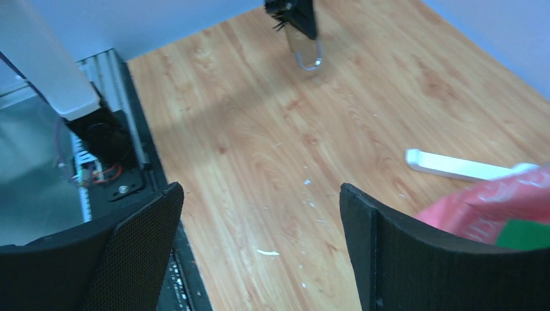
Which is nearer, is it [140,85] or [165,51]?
[140,85]

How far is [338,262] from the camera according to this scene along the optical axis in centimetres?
42.8

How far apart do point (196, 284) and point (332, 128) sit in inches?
14.17

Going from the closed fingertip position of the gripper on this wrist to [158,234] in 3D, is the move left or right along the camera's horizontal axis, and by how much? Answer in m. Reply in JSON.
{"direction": "left", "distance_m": 0.042}

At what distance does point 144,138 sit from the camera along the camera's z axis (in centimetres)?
56.7

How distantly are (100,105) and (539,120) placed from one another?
75.8 cm

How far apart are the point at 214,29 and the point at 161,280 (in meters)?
0.69

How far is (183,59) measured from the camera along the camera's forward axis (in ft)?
2.15

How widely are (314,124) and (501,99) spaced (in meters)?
0.36

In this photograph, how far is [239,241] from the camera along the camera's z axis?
0.46m

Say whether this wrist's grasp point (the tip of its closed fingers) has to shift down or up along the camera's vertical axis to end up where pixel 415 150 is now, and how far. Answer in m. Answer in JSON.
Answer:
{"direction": "up", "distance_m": 0.025}

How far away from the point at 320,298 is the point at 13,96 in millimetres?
795

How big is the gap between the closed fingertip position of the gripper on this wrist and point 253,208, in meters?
0.34

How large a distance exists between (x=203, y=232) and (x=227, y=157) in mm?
142

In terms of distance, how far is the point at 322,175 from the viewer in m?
0.49

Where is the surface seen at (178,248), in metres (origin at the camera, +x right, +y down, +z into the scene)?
(-0.157, 0.158, 0.464)

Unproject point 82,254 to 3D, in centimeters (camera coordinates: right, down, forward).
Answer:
(-4.9, 2.6, 7.0)

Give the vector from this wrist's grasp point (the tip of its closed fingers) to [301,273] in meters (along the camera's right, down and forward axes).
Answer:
(0.050, 0.163, 0.277)

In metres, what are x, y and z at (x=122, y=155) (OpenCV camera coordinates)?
(-0.282, 0.004, 0.523)

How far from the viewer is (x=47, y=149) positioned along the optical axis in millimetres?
572

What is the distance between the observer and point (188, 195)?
50.0 centimetres

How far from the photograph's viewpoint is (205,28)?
70.0cm

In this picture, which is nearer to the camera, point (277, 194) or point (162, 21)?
point (277, 194)

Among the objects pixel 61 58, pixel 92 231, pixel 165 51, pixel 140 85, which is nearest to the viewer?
pixel 92 231

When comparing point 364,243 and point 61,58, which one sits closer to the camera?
point 364,243

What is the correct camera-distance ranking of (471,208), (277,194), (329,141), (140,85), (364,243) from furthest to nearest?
(140,85), (329,141), (277,194), (471,208), (364,243)

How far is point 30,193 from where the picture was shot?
528 millimetres
